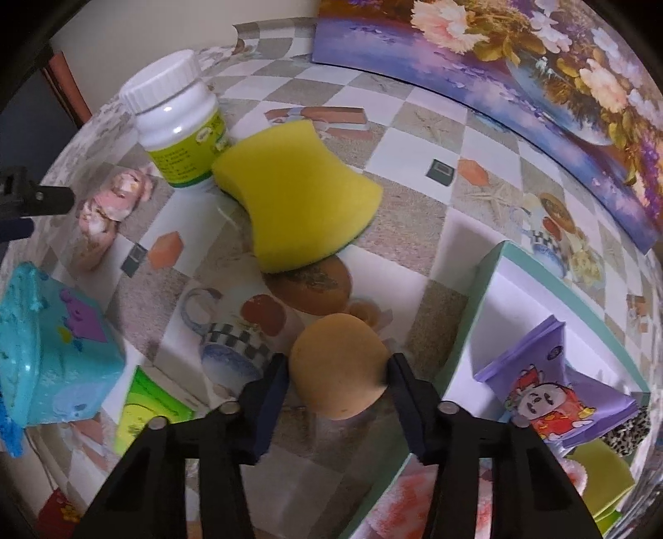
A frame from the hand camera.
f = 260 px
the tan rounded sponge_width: 47mm.
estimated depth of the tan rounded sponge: 111mm.
